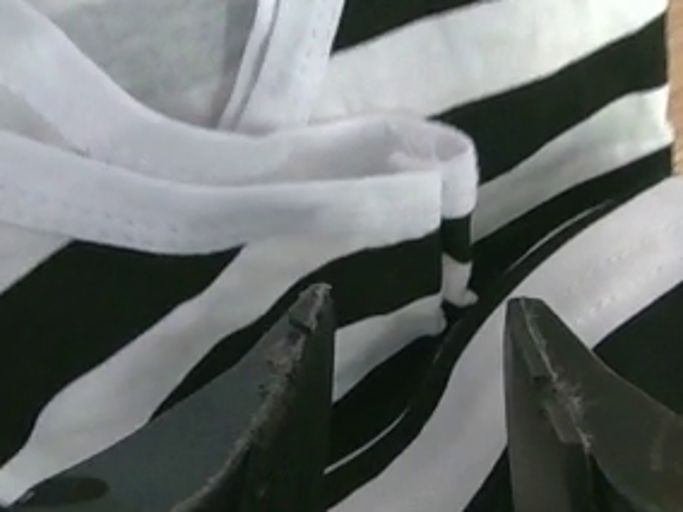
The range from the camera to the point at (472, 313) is 195 mm.
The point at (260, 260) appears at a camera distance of 173 mm.
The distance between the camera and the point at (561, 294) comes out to 183 mm.
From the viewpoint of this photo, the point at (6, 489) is 169 mm away.
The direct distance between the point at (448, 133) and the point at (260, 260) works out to 41 mm.
